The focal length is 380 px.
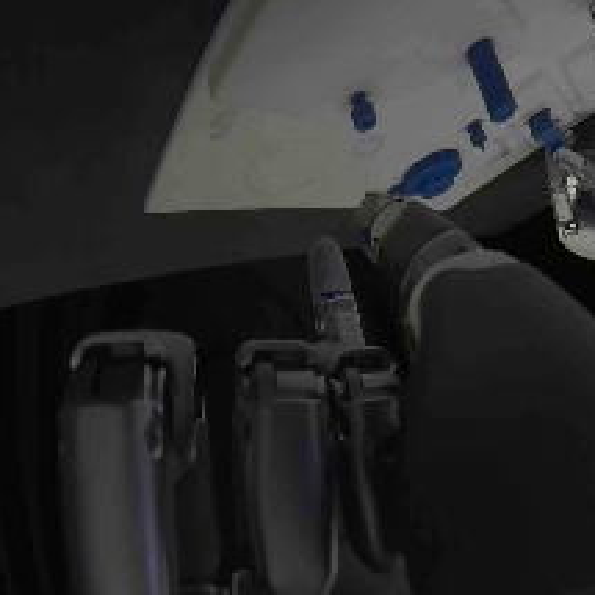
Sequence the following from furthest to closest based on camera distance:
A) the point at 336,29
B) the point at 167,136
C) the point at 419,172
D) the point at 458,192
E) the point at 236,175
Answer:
the point at 458,192
the point at 419,172
the point at 236,175
the point at 167,136
the point at 336,29

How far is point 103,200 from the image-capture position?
8.85 inches

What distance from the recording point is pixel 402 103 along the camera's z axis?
21.0cm

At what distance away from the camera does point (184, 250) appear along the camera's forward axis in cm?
32.7

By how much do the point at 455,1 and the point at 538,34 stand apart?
97 millimetres

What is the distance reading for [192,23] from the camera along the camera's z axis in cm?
14.6

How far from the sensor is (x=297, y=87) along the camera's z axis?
0.553 ft

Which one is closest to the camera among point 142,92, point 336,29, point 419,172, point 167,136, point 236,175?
point 336,29

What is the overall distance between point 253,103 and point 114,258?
178mm

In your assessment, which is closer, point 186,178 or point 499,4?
point 499,4

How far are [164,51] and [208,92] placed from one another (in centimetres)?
2.9

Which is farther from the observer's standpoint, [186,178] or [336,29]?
[186,178]

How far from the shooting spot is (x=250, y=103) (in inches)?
6.66

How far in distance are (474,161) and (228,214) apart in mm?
250

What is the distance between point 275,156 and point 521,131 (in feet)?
0.810

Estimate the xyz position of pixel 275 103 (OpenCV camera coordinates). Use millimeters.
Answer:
(-14, -74, 175)

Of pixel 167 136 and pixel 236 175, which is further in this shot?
pixel 236 175

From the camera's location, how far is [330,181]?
30.1cm

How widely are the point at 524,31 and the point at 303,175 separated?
6.78 inches

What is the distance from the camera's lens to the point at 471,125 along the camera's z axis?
0.273m

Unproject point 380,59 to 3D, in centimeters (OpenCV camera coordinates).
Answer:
(3.6, -9.4, 16.6)

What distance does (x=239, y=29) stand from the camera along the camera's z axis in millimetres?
138

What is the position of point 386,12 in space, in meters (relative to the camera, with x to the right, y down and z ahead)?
(0.032, -0.098, 0.140)
